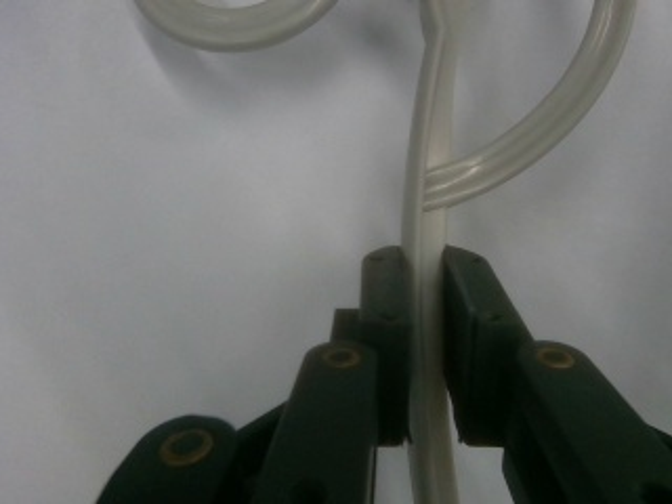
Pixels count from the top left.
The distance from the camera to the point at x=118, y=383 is 13 centimeters.
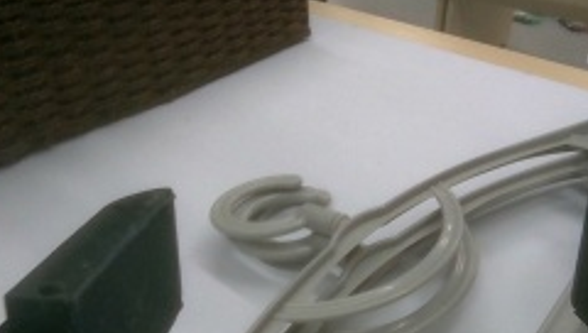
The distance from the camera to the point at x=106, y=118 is 41 centimeters.
